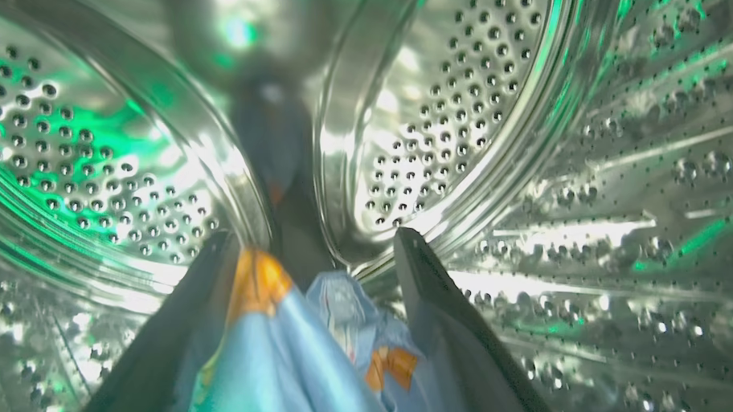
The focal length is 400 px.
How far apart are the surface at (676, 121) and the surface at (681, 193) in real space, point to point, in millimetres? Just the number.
42
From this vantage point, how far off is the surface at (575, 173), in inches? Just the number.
12.0
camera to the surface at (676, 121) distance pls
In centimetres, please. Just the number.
24.1
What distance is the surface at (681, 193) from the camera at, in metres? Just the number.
0.237
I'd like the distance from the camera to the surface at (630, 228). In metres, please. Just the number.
0.261
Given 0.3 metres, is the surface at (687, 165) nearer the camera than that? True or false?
true
